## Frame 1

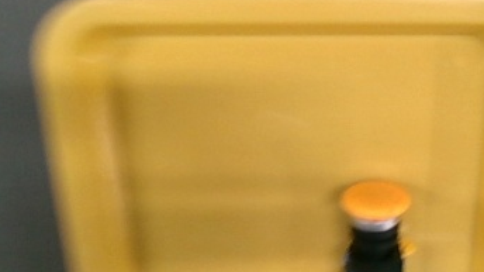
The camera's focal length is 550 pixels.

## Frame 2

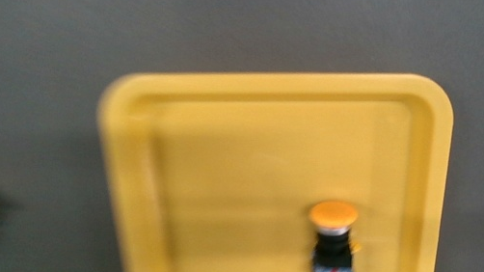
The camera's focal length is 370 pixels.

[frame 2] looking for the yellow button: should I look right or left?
right
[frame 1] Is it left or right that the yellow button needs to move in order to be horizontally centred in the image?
left
